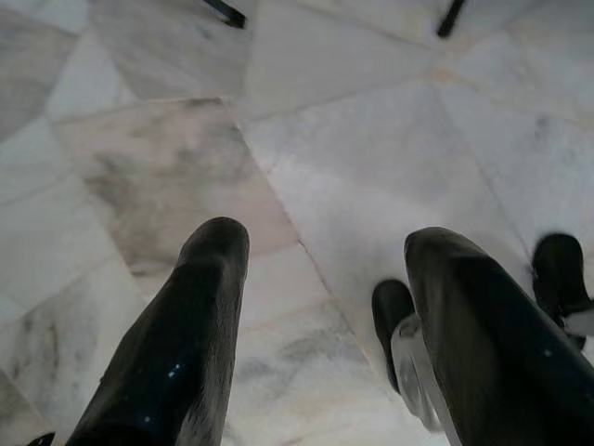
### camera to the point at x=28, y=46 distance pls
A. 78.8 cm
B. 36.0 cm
A. 78.8 cm

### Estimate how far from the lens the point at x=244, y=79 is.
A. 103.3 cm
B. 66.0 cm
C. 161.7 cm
B. 66.0 cm

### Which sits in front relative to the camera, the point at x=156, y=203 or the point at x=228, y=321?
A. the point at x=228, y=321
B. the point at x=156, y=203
A. the point at x=228, y=321

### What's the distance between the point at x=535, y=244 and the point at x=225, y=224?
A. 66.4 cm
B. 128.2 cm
A. 66.4 cm

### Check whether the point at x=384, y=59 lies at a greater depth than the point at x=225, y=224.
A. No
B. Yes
B. Yes

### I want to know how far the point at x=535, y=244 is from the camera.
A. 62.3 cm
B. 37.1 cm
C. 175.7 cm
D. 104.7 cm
A. 62.3 cm

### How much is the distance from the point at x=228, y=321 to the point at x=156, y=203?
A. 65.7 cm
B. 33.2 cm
A. 65.7 cm

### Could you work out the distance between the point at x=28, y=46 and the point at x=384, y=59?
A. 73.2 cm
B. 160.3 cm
A. 73.2 cm

